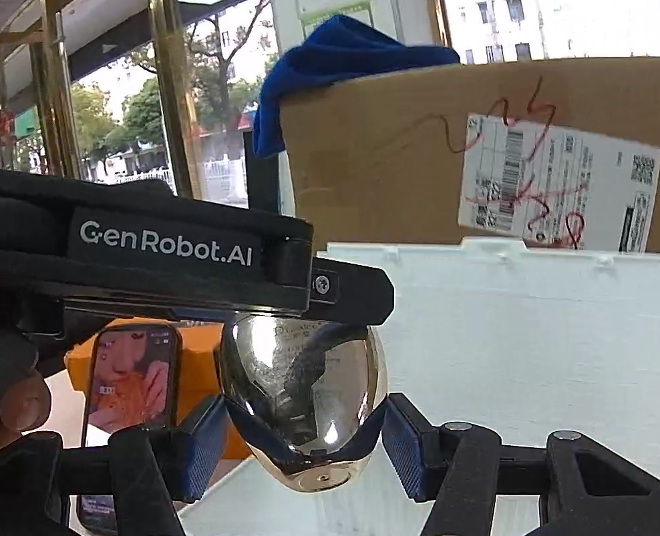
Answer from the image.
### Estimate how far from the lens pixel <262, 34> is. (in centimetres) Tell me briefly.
Pixel <262, 34> has a depth from the camera of 335.7 cm.

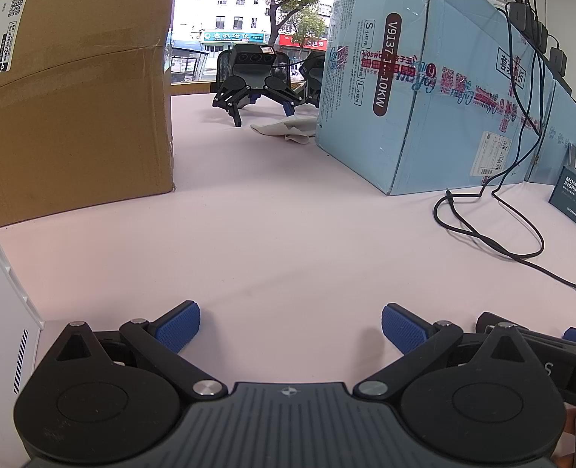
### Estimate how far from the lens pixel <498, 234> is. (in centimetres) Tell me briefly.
Pixel <498, 234> has a depth from the camera of 26.9 cm.

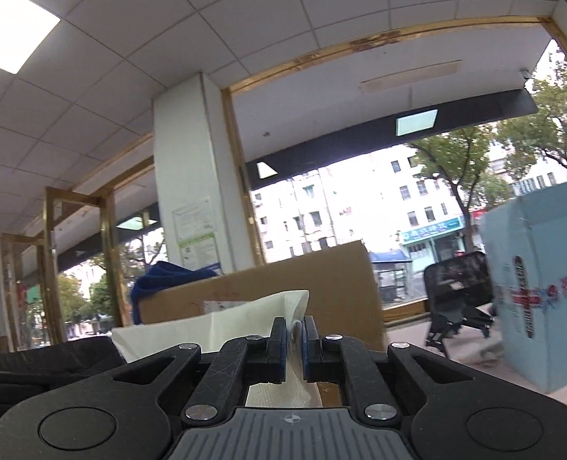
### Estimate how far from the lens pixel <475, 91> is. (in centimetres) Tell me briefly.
Pixel <475, 91> has a depth from the camera of 309.0 cm.

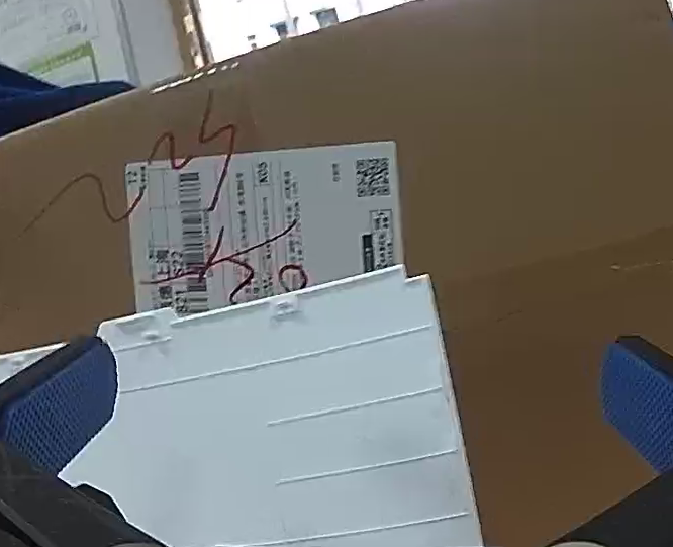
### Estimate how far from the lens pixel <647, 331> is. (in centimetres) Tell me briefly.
Pixel <647, 331> has a depth from the camera of 31.4 cm.

